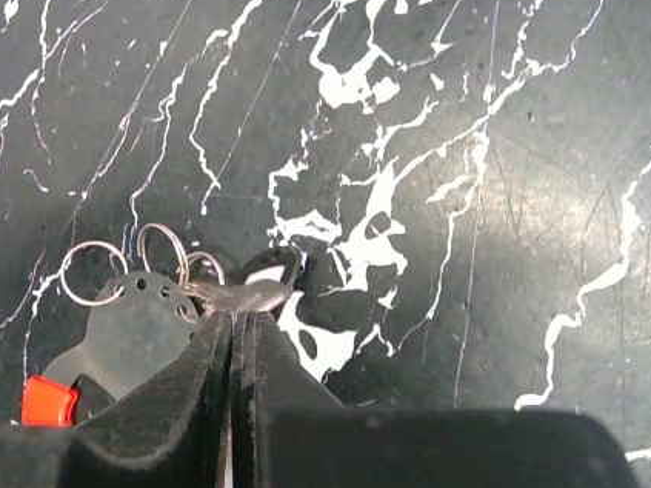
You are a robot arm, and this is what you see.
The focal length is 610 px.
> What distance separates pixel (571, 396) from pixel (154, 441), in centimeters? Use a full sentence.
Pixel (571, 396) and pixel (154, 441) sit about 13.9 centimeters from each other.
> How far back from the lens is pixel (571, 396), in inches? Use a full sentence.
The camera is separated from pixel (571, 396) by 6.8 inches.
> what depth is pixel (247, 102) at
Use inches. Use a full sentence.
The camera sees pixel (247, 102) at a depth of 7.8 inches.
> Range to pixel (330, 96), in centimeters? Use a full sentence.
The camera is separated from pixel (330, 96) by 19.2 centimeters.
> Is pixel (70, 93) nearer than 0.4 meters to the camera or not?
yes
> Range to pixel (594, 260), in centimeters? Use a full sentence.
The estimated depth of pixel (594, 260) from the camera is 17.4 centimeters.
